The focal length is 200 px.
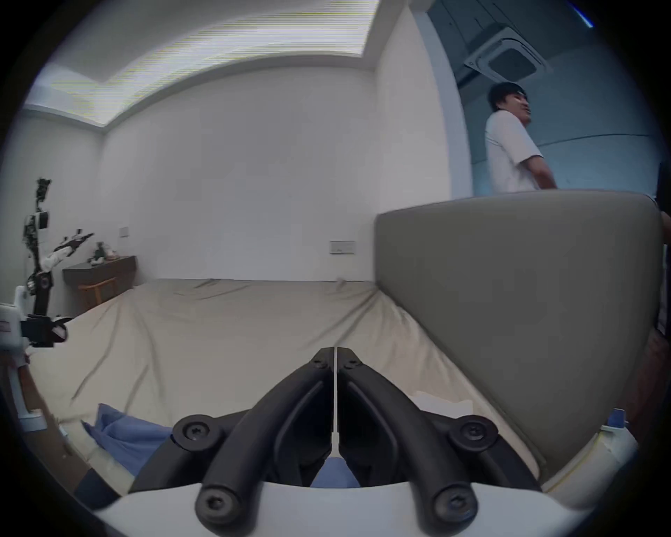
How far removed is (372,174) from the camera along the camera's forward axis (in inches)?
55.39

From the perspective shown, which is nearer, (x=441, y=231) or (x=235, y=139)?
(x=441, y=231)

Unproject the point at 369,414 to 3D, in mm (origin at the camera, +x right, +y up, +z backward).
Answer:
(13, -54, -61)

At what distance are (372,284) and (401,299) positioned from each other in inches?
22.03

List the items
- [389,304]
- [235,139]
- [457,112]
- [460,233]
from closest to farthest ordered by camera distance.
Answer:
1. [460,233]
2. [457,112]
3. [389,304]
4. [235,139]

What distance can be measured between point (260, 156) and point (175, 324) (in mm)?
1278

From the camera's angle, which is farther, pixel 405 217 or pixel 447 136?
pixel 405 217

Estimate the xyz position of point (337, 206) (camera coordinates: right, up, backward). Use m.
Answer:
(0.018, 0.465, -1.430)

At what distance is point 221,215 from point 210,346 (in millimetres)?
1108

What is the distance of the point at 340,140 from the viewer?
4.373 ft

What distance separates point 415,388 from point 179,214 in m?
1.931

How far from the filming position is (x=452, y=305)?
0.557 metres

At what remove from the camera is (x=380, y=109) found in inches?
49.69

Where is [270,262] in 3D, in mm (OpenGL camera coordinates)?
(-493, 53, -1463)

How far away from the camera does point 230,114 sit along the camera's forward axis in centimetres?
118.3

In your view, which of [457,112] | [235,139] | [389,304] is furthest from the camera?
[235,139]

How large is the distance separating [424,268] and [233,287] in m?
1.271

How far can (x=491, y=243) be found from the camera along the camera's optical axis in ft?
1.274

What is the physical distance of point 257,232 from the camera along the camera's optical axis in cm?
141.0

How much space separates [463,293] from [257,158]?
61.28 inches

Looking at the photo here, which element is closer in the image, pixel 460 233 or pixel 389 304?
pixel 460 233

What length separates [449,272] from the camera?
0.571m

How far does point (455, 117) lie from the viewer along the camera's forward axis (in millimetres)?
572
